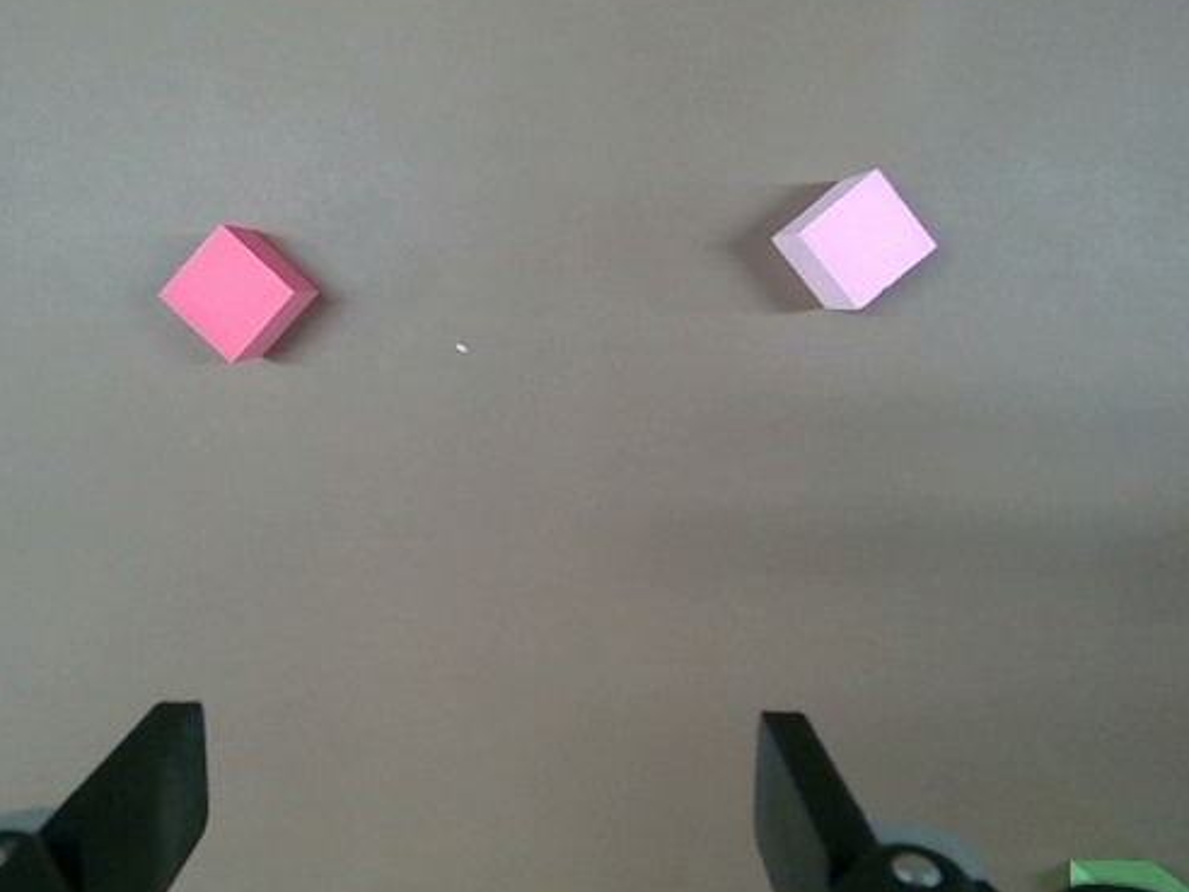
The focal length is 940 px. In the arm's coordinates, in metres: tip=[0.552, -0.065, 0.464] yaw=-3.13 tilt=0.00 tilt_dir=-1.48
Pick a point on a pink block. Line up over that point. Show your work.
Pink block: at (235, 291)
Spot straight below the gripper: (527, 438)
Gap right in the image: about -0.171 m
Gap up in the image: about 0.100 m
Image right, in the arm's axes = (cos(yaw), sin(yaw)) = (cos(-3.13), sin(-3.13)) = (-1.000, -0.012)
Image up, in the arm's axes = (-sin(yaw), cos(yaw)) = (0.012, -1.000)
Move = gap right * image right + gap up * image up = -0.171 * (-1.000, -0.012) + 0.100 * (0.012, -1.000) = (0.172, -0.098) m
Target = tip + move = (0.552, -0.065) + (0.172, -0.098) = (0.724, -0.163) m
Distance to move = sqrt(0.172^2 + (-0.098)^2) = 0.198 m
Lined up before moving (within 0.02 m)? 0.198 >= 0.02, so no
